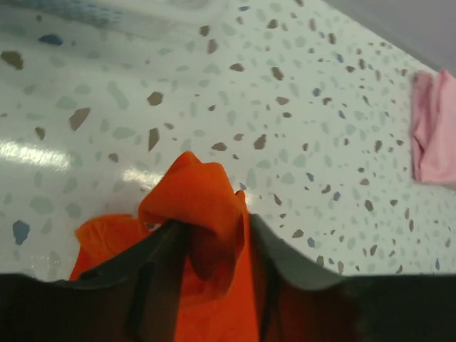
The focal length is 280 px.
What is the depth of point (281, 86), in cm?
38.1
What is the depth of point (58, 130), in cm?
26.4
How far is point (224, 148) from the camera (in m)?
0.337
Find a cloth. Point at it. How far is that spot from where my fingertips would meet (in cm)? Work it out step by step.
Where the fingertips would meet: at (217, 219), depth ≈ 14.8 cm
Cloth: at (434, 99), depth ≈ 47.6 cm
Forward = object depth - fingertip depth = 47.6 - 14.8 = 32.8 cm
Right of the fingertips ≈ 35.9 cm
Down from the fingertips ≈ -15.2 cm
Distance = sqrt(forward^2 + right^2 + down^2) = sqrt(32.8^2 + 35.9^2 + (-15.2)^2) = 50.9 cm
